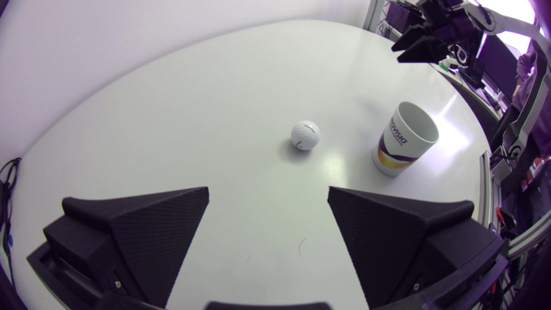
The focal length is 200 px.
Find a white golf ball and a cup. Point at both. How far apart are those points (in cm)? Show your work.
White golf ball: pixel (304, 132), depth ≈ 26.8 cm
Cup: pixel (410, 134), depth ≈ 19.9 cm
Gap in the image plane ≈ 12.9 cm
Depth gap = 26.8 - 19.9 = 6.9 cm
Distance = √(gap in the image plane² + depth gap²) = √(12.9² + 6.9²) = 14.6 cm
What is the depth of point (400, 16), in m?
0.892
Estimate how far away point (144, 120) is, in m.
0.311
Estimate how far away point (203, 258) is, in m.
0.187
